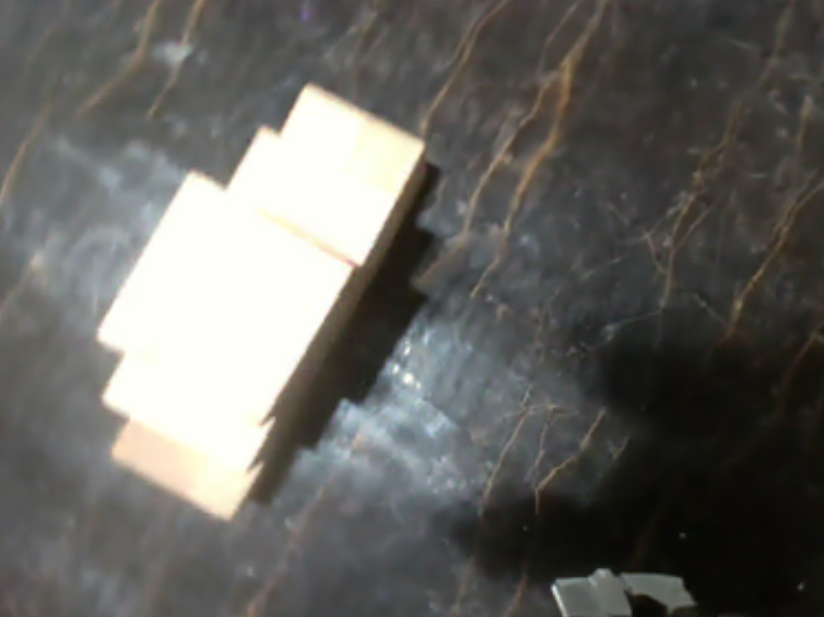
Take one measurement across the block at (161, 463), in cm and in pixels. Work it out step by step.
Real size: about 4.9 cm
Edge pixels: (114, 444), (242, 497)
Apparent size = sqrt((242 - 114)^2 + (497 - 444)^2) = 139 px
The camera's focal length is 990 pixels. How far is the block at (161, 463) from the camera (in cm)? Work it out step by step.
Distance from the camera = focal length * real size / apparent size = 990 * 4.9 / 139 = 34.9 cm
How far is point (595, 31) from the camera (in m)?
0.404
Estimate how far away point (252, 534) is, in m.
0.407
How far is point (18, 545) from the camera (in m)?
0.404
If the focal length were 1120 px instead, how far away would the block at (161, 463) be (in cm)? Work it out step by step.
Distance from the camera = focal length * real size / apparent size = 1120 * 4.9 / 139 = 39.5 cm
